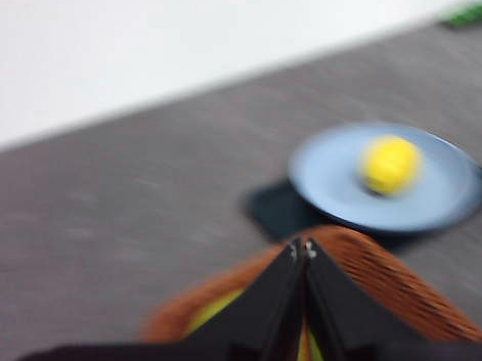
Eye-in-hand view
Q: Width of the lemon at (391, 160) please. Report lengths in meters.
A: 0.064 meters
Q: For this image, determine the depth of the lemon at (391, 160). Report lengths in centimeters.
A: 51.1 centimeters
